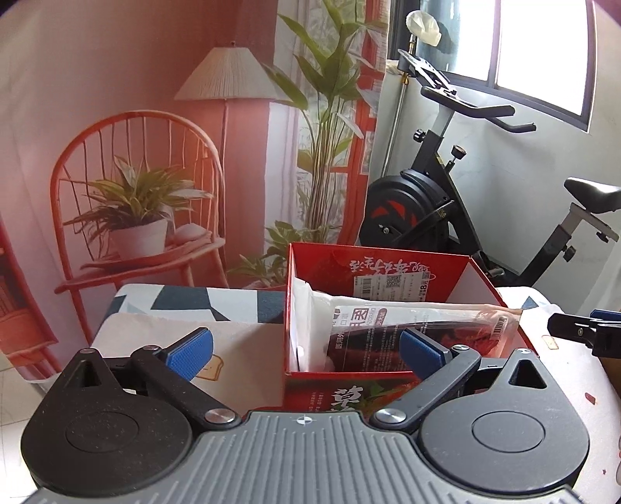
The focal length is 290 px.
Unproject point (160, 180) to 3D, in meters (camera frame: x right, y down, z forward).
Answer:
(-0.314, -0.176, 0.560)

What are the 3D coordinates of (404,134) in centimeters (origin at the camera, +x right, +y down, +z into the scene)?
(49.3, -63.4, 128.6)

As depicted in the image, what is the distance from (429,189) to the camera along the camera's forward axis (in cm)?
101.5

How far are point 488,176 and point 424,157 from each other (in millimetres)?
343

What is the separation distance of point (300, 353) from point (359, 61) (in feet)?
2.574

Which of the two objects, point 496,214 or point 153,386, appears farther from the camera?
point 496,214

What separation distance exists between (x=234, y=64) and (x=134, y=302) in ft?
1.723

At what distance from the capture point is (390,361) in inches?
10.65

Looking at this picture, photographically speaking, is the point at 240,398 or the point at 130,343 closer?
the point at 240,398

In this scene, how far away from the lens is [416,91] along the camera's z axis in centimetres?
117.1

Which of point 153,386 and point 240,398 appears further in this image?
point 240,398

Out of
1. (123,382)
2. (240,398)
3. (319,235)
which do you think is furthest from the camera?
(319,235)

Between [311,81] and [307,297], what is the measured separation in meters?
0.616

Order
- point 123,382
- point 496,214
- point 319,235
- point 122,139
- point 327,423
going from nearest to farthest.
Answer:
point 327,423, point 123,382, point 122,139, point 319,235, point 496,214

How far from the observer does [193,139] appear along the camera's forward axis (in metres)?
0.556

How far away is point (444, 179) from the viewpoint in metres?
0.962

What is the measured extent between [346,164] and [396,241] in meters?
0.479

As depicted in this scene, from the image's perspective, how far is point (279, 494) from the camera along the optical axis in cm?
3.8

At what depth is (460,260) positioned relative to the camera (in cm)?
44.0

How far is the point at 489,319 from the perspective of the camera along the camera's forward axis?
277 millimetres

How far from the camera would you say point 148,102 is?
0.451m

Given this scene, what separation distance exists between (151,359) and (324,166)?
0.785 m

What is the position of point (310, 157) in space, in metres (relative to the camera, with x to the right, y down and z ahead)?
(0.015, -0.283, 0.758)
